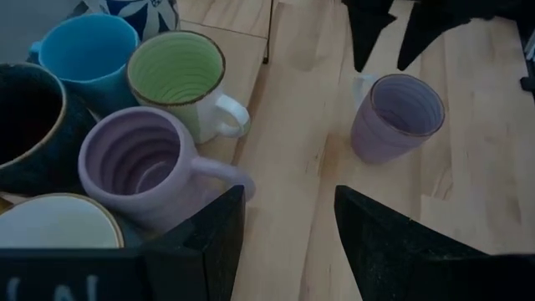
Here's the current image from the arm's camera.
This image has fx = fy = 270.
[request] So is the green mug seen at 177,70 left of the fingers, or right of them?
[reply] Left, judging by the image.
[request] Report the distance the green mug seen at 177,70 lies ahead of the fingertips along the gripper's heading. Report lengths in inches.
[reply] 7.4 in forward.
